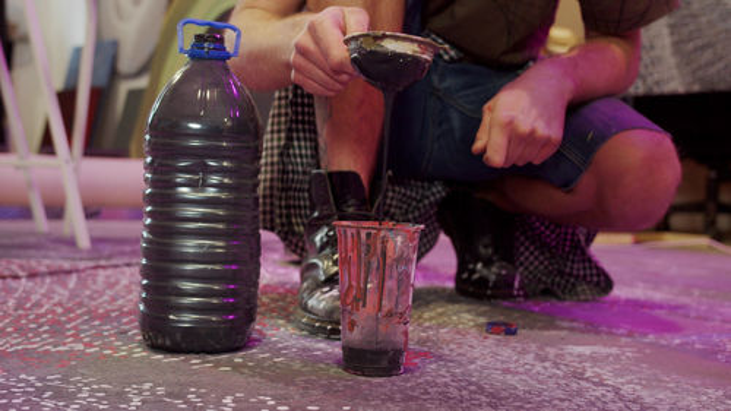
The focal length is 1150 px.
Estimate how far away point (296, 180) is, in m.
1.654
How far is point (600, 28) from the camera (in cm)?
164.4
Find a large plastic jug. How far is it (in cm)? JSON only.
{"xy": [201, 206], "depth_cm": 120.2}
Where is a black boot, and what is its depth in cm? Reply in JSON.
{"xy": [325, 249], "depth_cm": 138.5}
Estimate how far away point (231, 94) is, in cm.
120.4
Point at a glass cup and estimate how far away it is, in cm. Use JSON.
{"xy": [376, 293], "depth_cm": 112.8}
